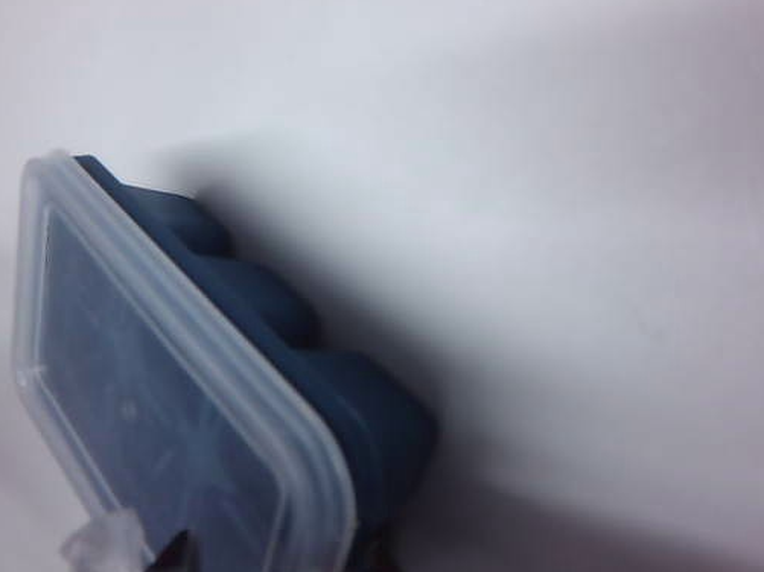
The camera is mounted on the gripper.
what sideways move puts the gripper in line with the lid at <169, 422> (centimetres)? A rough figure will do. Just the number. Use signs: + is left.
2
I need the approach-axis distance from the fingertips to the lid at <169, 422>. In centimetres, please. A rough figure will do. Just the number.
3
